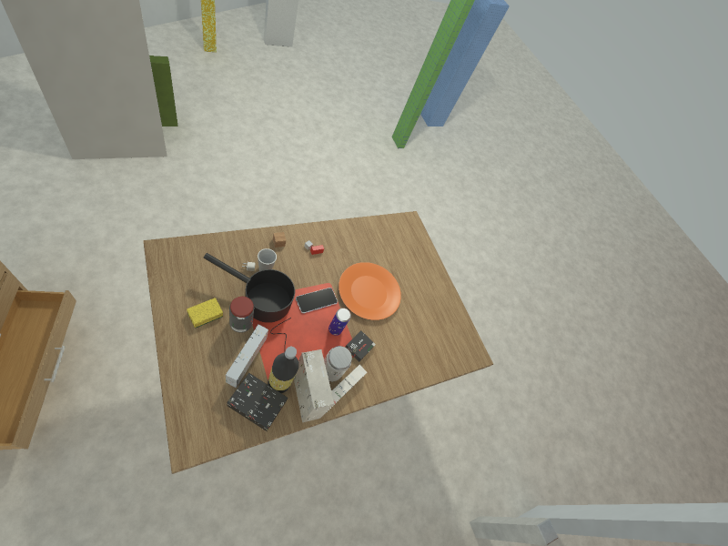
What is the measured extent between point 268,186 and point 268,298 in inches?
61.51

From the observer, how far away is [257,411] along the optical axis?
3.816ft

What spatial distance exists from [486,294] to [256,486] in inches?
76.52

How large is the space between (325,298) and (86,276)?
1481mm

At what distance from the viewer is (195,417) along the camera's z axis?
115.2 cm

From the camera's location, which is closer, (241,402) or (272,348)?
(241,402)

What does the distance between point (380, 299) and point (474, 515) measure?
1361 millimetres

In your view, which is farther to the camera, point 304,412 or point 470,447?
point 470,447

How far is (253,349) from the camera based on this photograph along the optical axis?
121.9 centimetres

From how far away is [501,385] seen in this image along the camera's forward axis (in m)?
2.46

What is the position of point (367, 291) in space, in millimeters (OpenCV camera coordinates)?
(13, 76, 1553)

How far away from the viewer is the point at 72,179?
2.33 metres

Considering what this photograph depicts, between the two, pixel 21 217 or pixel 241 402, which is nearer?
pixel 241 402

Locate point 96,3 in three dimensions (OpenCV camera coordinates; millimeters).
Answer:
(-1247, -1256, 1773)

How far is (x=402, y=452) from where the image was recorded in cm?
207.1

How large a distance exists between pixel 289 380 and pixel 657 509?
153.1 cm

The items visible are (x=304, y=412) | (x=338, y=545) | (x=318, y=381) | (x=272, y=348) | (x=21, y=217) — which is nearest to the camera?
(x=318, y=381)

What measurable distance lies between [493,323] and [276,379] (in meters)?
1.96

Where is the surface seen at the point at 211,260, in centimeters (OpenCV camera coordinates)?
(-52.1, -4.2, 130.2)

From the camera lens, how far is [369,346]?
1405 mm

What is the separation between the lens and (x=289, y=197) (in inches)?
108.47

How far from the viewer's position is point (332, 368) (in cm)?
122.4

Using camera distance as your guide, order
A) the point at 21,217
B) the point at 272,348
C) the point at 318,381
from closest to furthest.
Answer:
the point at 318,381 < the point at 272,348 < the point at 21,217
